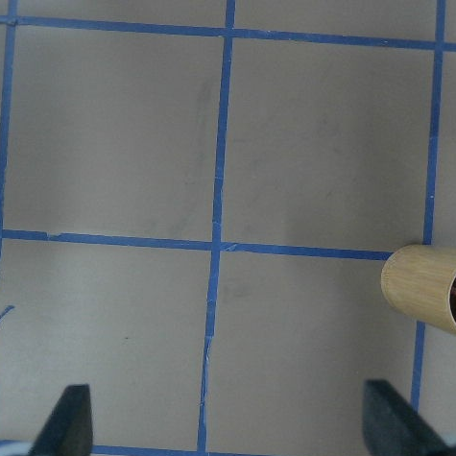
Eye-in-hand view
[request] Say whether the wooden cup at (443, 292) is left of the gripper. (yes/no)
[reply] no
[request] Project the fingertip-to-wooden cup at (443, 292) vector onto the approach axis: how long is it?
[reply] 22.0 centimeters
